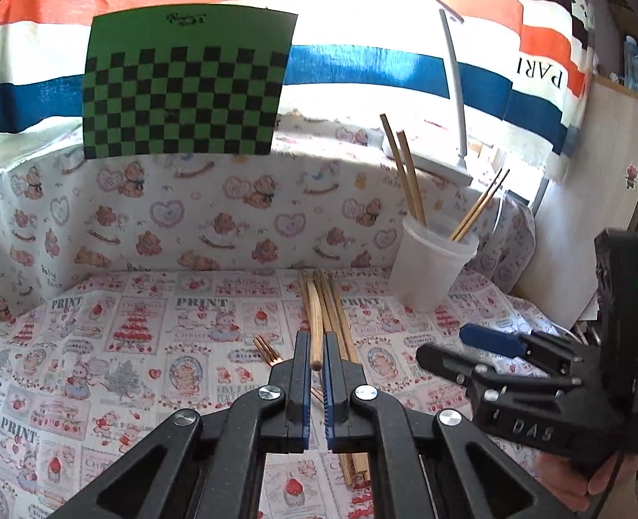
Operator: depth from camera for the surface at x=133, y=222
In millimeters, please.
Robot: 232 mm
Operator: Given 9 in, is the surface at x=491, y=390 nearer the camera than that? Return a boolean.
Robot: true
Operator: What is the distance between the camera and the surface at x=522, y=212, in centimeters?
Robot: 40.8 cm
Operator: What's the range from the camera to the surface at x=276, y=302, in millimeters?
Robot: 285 mm
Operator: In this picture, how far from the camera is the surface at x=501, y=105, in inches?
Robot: 10.6 in
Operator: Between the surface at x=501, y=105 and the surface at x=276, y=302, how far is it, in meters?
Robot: 0.391 m
